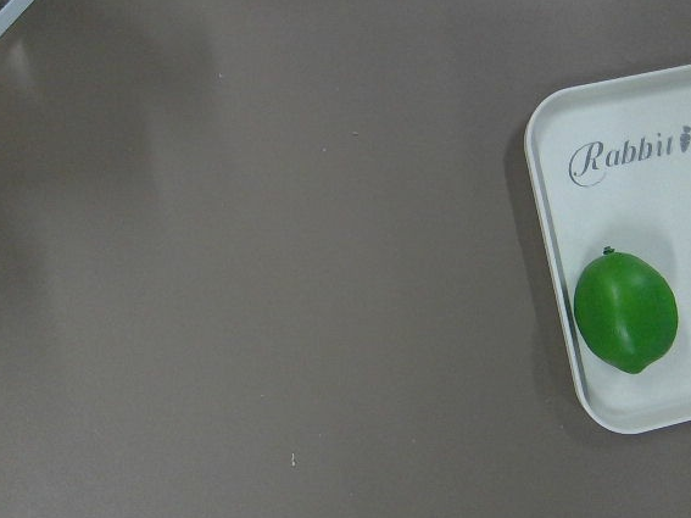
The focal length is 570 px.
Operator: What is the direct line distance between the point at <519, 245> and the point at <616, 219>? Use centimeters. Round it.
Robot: 7 cm or so.
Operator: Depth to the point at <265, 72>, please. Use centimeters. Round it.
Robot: About 35 cm from the camera.
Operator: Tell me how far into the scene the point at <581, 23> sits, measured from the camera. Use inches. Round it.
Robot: The point at <581, 23> sits about 15 in away.
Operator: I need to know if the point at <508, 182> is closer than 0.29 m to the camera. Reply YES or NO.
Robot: NO
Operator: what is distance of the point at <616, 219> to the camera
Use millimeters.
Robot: It's roughly 368 mm from the lens.
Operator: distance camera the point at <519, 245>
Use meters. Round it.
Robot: Roughly 0.36 m from the viewpoint.
